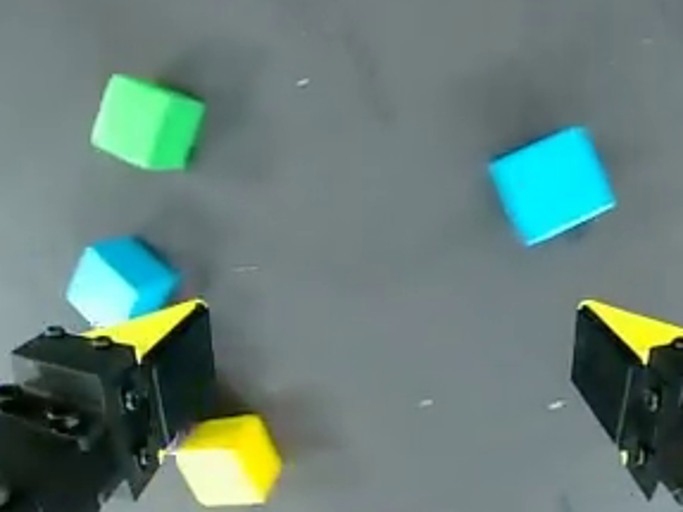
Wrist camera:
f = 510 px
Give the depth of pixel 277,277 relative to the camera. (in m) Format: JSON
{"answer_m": 0.204}
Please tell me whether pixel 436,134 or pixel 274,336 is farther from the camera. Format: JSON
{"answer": "pixel 274,336"}
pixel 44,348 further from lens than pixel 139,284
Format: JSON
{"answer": false}
